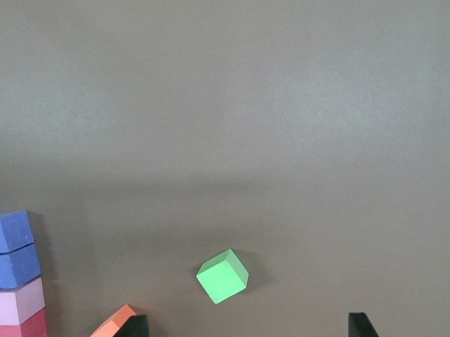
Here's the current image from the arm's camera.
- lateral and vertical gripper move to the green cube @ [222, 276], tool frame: Left by 7 centimetres / down by 12 centimetres
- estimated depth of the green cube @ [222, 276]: 55 centimetres
